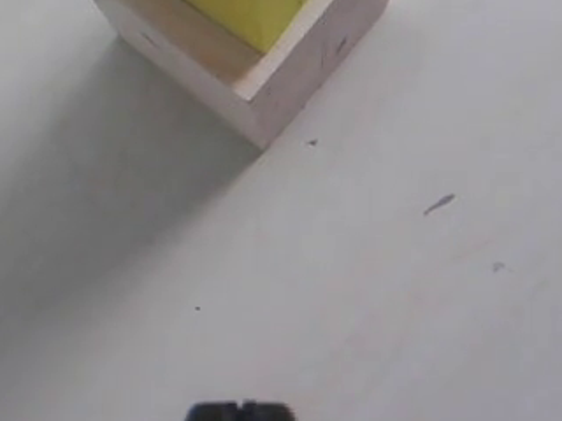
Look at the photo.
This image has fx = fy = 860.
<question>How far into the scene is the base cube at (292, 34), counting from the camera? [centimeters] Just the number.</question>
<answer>27.4</answer>
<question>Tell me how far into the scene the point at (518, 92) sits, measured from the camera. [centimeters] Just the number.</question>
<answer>34.8</answer>
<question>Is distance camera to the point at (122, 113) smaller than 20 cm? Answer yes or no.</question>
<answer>No.</answer>
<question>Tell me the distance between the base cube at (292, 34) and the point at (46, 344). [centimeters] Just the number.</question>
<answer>16.3</answer>
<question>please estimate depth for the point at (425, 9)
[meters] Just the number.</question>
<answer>0.355</answer>
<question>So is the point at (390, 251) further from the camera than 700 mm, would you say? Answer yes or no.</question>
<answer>No.</answer>
